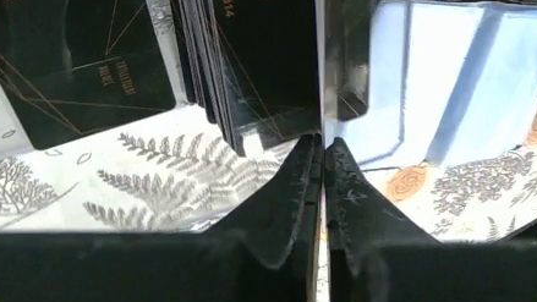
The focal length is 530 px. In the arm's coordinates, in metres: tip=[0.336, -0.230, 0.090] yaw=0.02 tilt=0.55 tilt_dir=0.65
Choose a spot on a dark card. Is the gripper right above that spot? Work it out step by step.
Dark card: pixel (61, 25)
Going straight down, the gripper lands at: (286, 100)
Error right in the image ≈ -0.060 m
Error up in the image ≈ 0.016 m
Image right, in the arm's axes = (cos(yaw), sin(yaw)) = (cos(0.02), sin(0.02)) = (1.000, 0.020)
Image up, in the arm's axes = (-sin(yaw), cos(yaw)) = (-0.020, 1.000)
Move = error right · image right + error up · image up = -0.060 · (1.000, 0.020) + 0.016 · (-0.020, 1.000) = (-0.060, 0.015) m
Goal = tip + move = (0.336, -0.230) + (-0.060, 0.015) = (0.276, -0.215) m
Length of the move = √((-0.060)² + 0.015²) = 0.062 m
Lined up (within 0.02 m)? 0.062 ≥ 0.02, so no
